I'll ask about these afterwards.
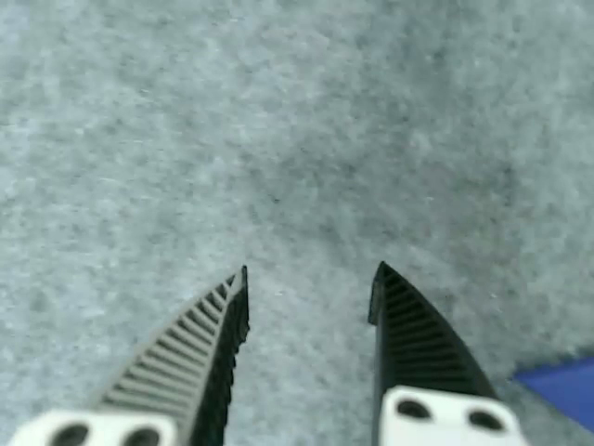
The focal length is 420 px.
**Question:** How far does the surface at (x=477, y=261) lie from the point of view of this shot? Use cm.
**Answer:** 16.3

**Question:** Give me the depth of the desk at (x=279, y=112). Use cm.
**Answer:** 16.3

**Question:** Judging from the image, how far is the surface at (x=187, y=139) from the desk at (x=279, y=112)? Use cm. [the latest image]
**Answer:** 3.9

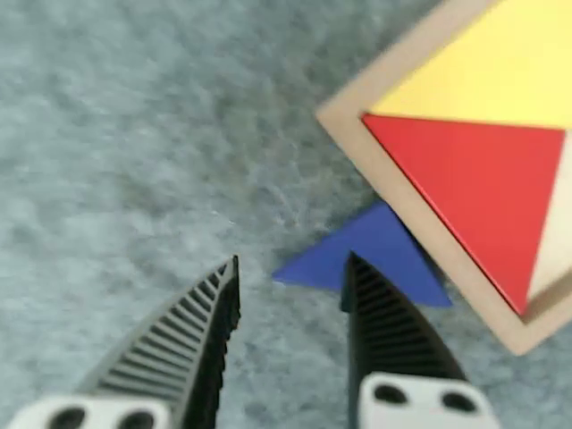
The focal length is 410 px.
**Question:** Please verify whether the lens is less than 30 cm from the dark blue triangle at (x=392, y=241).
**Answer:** Yes.

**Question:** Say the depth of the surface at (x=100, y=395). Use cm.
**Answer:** 7.4

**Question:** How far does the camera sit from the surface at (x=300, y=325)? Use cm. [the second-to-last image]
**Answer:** 17.3

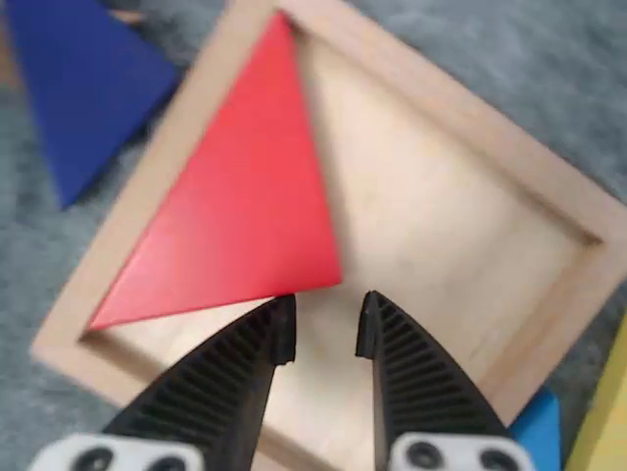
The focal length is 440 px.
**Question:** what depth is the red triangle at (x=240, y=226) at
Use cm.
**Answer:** 12.8

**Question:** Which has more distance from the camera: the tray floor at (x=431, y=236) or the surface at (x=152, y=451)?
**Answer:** tray floor at (x=431, y=236)

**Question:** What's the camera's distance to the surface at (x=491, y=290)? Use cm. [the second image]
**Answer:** 12.6

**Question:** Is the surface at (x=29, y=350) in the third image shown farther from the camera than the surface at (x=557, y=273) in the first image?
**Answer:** No.

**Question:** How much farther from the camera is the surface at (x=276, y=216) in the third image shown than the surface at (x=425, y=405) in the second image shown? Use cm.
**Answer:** 5.6

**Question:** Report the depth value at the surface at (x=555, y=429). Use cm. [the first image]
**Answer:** 17.0

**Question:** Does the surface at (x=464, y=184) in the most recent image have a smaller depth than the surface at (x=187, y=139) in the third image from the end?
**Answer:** Yes.

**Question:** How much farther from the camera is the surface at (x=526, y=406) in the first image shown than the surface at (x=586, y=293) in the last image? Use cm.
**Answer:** 4.1

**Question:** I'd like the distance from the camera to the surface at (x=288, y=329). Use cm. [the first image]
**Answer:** 17.4

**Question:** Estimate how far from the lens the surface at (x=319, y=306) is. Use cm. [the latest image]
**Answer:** 13.6

